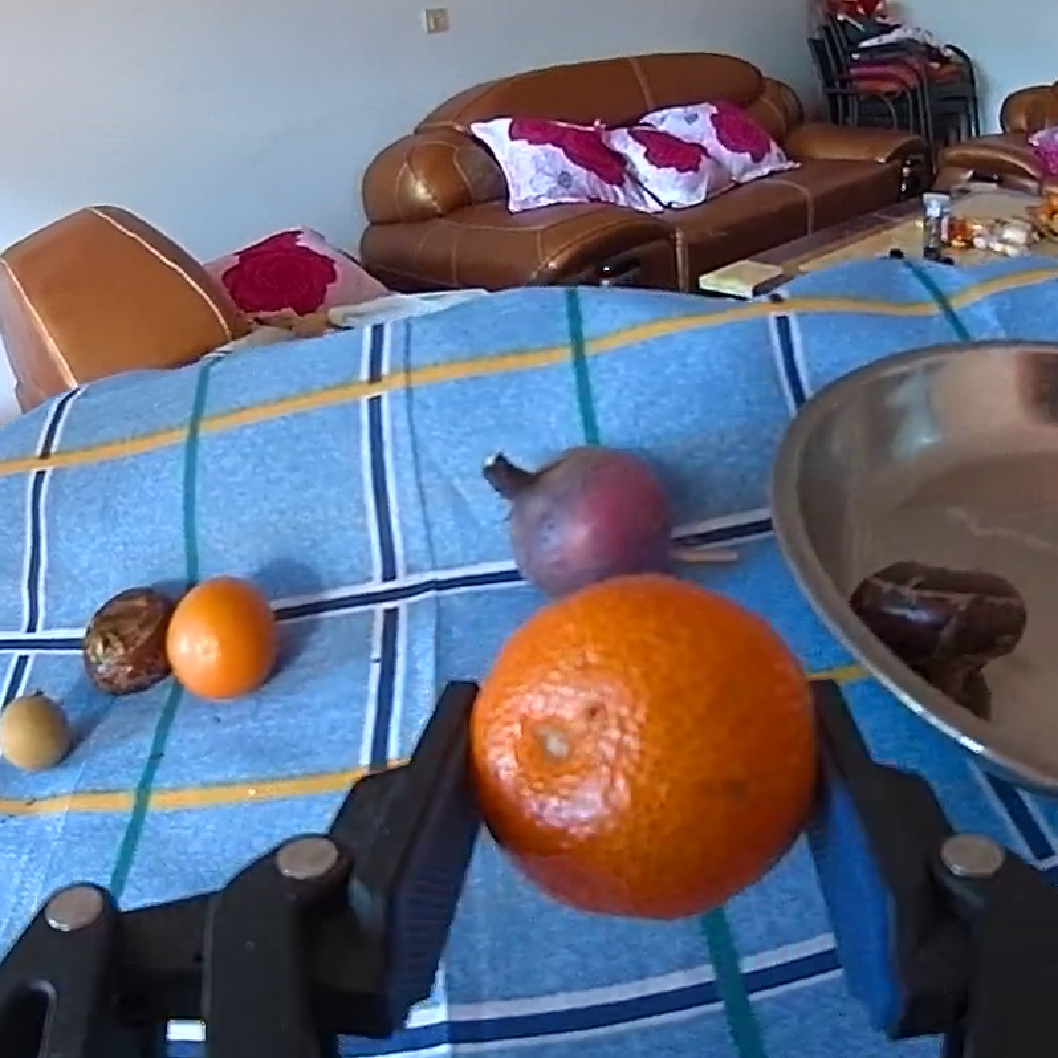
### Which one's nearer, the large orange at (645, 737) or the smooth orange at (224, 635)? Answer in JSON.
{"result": "large orange"}

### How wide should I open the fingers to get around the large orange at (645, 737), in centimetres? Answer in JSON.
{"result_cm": 4.3}

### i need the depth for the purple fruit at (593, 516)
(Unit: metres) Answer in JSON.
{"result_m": 0.233}

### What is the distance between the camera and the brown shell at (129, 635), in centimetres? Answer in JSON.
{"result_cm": 23.1}

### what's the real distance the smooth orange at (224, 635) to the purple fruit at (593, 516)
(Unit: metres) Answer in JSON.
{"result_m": 0.118}

